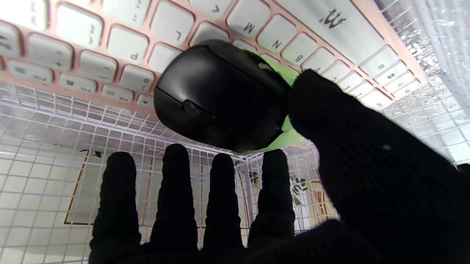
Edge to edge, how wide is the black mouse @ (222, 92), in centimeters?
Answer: Approx. 6.6 cm.
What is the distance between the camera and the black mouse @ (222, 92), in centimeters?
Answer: Approx. 9.6 cm.
